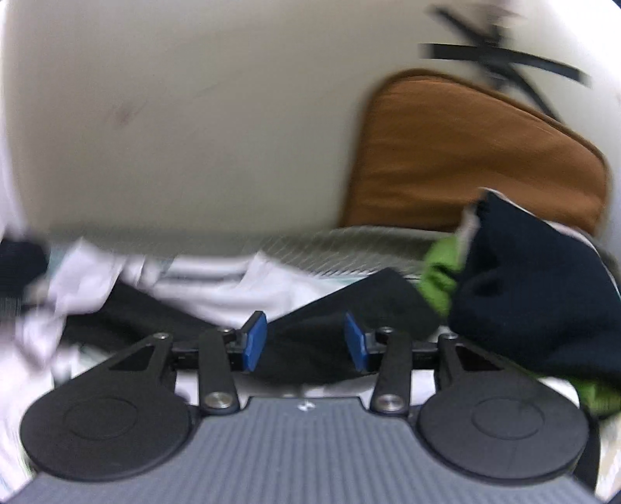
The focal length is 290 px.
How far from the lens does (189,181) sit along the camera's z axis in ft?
1.025

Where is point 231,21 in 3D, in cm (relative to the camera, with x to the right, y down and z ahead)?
(-8.7, -25.3, 21.8)

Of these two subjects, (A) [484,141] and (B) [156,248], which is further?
(B) [156,248]

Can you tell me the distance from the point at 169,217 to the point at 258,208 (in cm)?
12.9

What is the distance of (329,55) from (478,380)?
283 mm

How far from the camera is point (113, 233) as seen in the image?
370mm

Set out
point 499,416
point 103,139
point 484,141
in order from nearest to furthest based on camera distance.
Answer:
1. point 499,416
2. point 484,141
3. point 103,139

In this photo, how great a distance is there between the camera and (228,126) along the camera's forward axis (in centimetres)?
27.6

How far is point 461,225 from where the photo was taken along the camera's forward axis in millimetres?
256

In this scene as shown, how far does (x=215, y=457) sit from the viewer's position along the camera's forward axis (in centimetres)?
4.4

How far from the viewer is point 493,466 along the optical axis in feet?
0.123

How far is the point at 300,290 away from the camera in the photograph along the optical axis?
274 millimetres

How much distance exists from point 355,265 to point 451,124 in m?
0.166

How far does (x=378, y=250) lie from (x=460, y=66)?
208 millimetres

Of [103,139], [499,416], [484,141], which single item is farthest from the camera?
[103,139]

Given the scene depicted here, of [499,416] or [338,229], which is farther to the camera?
[338,229]

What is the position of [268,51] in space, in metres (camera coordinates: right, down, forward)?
(-0.047, -0.211, 0.232)

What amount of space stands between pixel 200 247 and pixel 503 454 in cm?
36.7

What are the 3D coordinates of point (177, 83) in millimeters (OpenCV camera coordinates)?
(-157, -204, 258)

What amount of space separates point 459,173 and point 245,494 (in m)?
0.278

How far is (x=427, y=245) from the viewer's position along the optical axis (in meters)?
0.272

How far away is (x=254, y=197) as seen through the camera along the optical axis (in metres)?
0.310

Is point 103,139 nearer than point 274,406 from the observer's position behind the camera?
No
